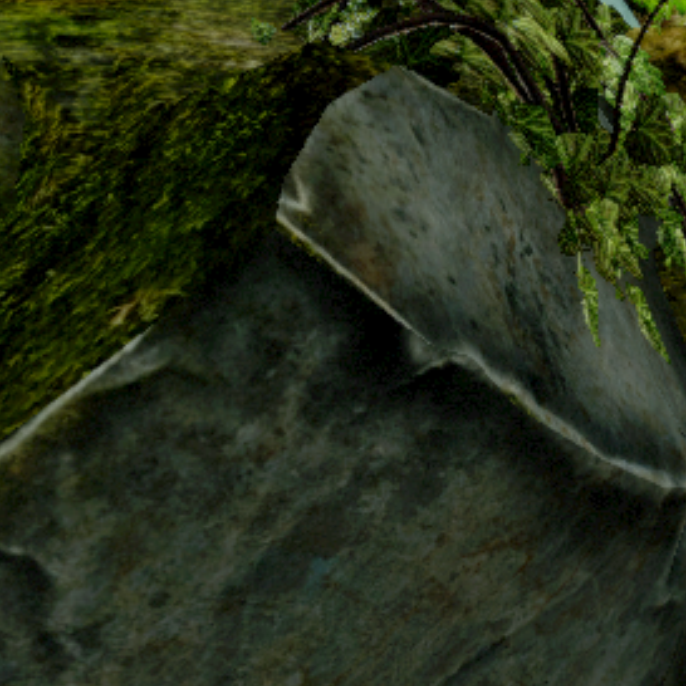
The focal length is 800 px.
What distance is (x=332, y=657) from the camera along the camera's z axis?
116cm

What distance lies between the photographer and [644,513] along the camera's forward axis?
1.37 meters

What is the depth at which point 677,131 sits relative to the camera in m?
2.33

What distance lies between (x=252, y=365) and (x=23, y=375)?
241 mm

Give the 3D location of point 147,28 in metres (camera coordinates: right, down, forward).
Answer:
(-0.34, -0.56, 1.50)

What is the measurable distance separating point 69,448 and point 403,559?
48 cm

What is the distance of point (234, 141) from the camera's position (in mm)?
1045

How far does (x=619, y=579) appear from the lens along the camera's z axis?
144 centimetres

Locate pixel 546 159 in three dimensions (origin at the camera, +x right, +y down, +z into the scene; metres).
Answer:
(0.31, -0.28, 1.19)

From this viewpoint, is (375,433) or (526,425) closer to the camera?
(375,433)

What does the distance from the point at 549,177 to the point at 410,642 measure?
0.80m

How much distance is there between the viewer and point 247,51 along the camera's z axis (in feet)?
4.90

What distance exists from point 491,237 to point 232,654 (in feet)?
2.29

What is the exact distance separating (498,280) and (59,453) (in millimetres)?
654

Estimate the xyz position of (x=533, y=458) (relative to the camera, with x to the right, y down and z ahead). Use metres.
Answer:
(0.29, 0.17, 1.16)

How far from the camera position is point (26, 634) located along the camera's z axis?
975 mm

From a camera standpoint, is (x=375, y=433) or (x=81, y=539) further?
(x=375, y=433)

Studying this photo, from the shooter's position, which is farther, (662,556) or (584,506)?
(662,556)

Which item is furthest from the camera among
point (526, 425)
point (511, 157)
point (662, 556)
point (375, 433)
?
point (662, 556)

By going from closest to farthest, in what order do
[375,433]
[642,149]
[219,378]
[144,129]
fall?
1. [219,378]
2. [375,433]
3. [144,129]
4. [642,149]

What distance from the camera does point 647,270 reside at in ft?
8.21

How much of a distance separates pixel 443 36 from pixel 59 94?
24.0 inches

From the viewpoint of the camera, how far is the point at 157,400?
0.90m
